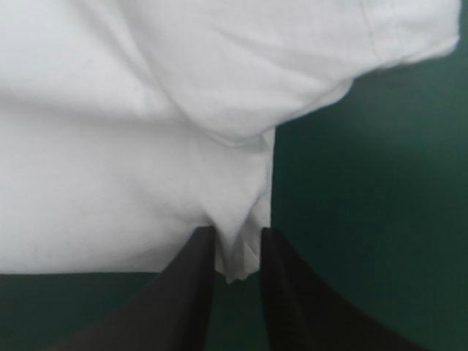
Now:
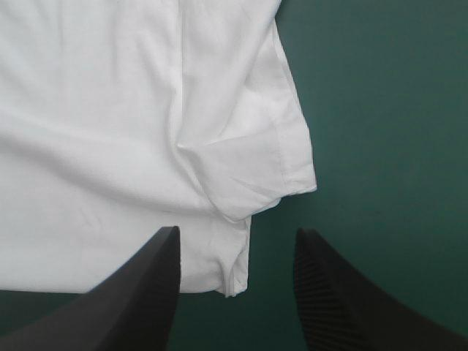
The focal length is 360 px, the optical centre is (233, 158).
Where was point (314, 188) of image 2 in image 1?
[454, 45]
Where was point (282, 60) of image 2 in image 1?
out of view
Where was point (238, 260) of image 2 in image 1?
[252, 217]
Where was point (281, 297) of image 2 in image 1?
[338, 279]
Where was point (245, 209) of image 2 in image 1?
[257, 114]
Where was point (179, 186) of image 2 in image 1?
[100, 66]
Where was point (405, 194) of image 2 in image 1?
out of view
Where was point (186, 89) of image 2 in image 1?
out of view
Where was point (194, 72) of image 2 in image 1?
out of view
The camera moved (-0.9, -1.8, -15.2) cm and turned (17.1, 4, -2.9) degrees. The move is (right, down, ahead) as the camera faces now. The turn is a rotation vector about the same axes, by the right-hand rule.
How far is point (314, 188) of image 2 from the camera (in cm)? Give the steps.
In image 1: (454, 45)
Lens distortion: small
Without the rotation = (454, 45) rotated by (-17.1, -4, 2.9) degrees = (415, 168)
Disparity in x = 415 - 314 = 101 px
Pixels from centre = 415 - 233 = 182 px
Depth = (focal length * move right - pixels from centre * move ahead) / disparity = (360 * (-0.9) - 182 * (-15.2)) / 101 = (-324 - (-2766.4)) / 101 = 2442.4 / 101 = 24.2 cm
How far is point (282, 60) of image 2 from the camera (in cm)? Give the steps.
In image 1: out of view, so can't triangulate
Estimated depth: about 26.7 cm
